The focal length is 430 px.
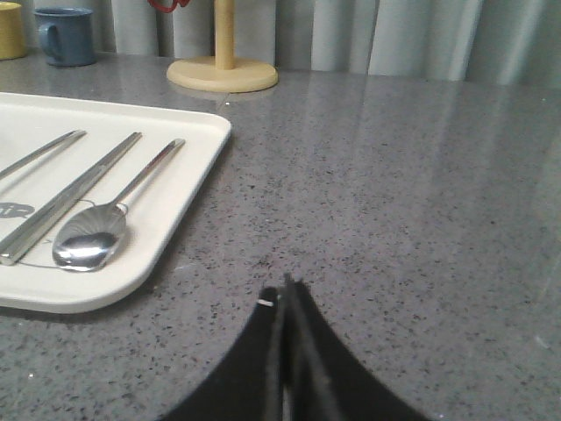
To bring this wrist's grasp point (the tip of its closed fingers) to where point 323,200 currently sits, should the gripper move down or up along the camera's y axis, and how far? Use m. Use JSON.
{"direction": "up", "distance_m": 0.032}

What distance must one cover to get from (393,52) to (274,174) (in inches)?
15.65

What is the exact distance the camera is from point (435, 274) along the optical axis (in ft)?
0.816

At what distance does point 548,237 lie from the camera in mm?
291

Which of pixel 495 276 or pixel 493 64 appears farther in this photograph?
pixel 493 64

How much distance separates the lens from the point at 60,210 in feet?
0.922

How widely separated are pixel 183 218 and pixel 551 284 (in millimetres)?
224

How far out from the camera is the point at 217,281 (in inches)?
9.17

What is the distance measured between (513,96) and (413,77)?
0.140 metres

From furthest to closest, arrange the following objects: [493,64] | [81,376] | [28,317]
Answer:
[493,64]
[28,317]
[81,376]

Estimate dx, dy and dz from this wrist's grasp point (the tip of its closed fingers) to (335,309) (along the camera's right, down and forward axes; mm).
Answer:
(26, 23, 103)

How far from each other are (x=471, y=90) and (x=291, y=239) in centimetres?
46.9

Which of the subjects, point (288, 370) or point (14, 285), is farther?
point (14, 285)

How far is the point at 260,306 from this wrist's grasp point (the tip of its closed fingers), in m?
0.019

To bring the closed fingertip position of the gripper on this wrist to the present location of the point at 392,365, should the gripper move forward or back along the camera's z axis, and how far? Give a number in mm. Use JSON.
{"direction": "forward", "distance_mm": 76}

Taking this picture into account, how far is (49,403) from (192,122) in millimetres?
298

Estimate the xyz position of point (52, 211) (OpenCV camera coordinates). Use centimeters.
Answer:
(-14.4, 0.7, 27.8)

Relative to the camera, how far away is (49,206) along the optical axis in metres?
0.281

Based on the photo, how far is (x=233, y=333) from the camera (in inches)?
7.97

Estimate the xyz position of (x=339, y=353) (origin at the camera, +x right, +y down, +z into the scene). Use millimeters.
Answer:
(11, 28, 80)

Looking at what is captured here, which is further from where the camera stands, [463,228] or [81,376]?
[463,228]

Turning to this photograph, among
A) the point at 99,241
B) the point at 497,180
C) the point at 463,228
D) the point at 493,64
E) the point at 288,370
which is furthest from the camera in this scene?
the point at 493,64

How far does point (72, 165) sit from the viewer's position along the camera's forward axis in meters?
0.340

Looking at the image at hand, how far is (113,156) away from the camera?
35.3 cm

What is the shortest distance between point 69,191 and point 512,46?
62.6 cm

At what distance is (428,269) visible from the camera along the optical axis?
253mm

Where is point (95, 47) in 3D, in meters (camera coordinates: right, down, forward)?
(-0.287, -0.241, 0.688)
